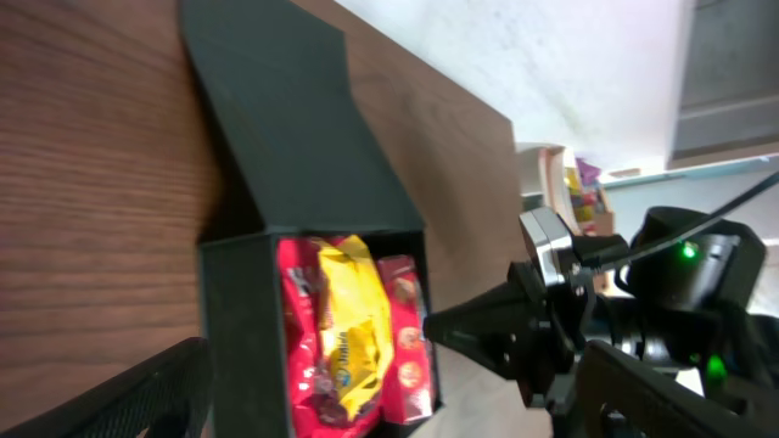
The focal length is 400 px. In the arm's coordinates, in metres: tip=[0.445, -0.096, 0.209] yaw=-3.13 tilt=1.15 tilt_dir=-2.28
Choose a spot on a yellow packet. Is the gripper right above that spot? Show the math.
Yellow packet: pixel (356, 326)
Where the gripper would land: (53, 346)
Offset right in the image ~ 0.139 m
Offset up in the image ~ 0.015 m
Image right, in the arm's axes = (cos(yaw), sin(yaw)) = (cos(-3.13), sin(-3.13)) = (-1.000, -0.012)
Image up, in the arm's axes = (-sin(yaw), cos(yaw)) = (0.012, -1.000)
Move = offset right * image right + offset up * image up = 0.139 * (-1.000, -0.012) + 0.015 * (0.012, -1.000) = (-0.139, -0.017) m
Target = tip + move = (0.445, -0.096) + (-0.139, -0.017) = (0.306, -0.113) m
Distance to move = sqrt((-0.139)**2 + (-0.017)**2) = 0.140 m
Lined up (within 0.02 m)? 0.140 >= 0.02, so no
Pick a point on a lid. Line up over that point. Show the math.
Lid: pixel (265, 50)
Where the gripper would land: (53, 346)
Offset right in the image ~ 0.099 m
Offset up in the image ~ 0.260 m
Image right, in the arm's axes = (cos(yaw), sin(yaw)) = (cos(-3.13), sin(-3.13)) = (-1.000, -0.012)
Image up, in the arm's axes = (-sin(yaw), cos(yaw)) = (0.012, -1.000)
Move = offset right * image right + offset up * image up = 0.099 * (-1.000, -0.012) + 0.260 * (0.012, -1.000) = (-0.096, -0.261) m
Target = tip + move = (0.445, -0.096) + (-0.096, -0.261) = (0.349, -0.357) m
Distance to move = sqrt((-0.096)**2 + (-0.261)**2) = 0.278 m
Lined up to begin with (within 0.02 m)? 0.278 >= 0.02, so no
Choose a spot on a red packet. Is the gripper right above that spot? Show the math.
Red packet: pixel (407, 391)
Where the gripper would land: (53, 346)
Offset right in the image ~ 0.224 m
Offset up in the image ~ -0.035 m
Image right, in the arm's axes = (cos(yaw), sin(yaw)) = (cos(-3.13), sin(-3.13)) = (-1.000, -0.012)
Image up, in the arm's axes = (-sin(yaw), cos(yaw)) = (0.012, -1.000)
Move = offset right * image right + offset up * image up = 0.224 * (-1.000, -0.012) + (-0.035) * (0.012, -1.000) = (-0.224, 0.032) m
Target = tip + move = (0.445, -0.096) + (-0.224, 0.032) = (0.221, -0.064) m
Distance to move = sqrt((-0.224)**2 + 0.032**2) = 0.226 m
Lined up (within 0.02 m)? 0.226 >= 0.02, so no
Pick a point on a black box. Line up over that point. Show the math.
Black box: pixel (318, 183)
Where the gripper would land: (53, 346)
Offset right in the image ~ 0.121 m
Offset up in the image ~ 0.124 m
Image right, in the arm's axes = (cos(yaw), sin(yaw)) = (cos(-3.13), sin(-3.13)) = (-1.000, -0.012)
Image up, in the arm's axes = (-sin(yaw), cos(yaw)) = (0.012, -1.000)
Move = offset right * image right + offset up * image up = 0.121 * (-1.000, -0.012) + 0.124 * (0.012, -1.000) = (-0.120, -0.125) m
Target = tip + move = (0.445, -0.096) + (-0.120, -0.125) = (0.325, -0.221) m
Distance to move = sqrt((-0.120)**2 + (-0.125)**2) = 0.173 m
Lined up to begin with (within 0.02 m)? 0.173 >= 0.02, so no
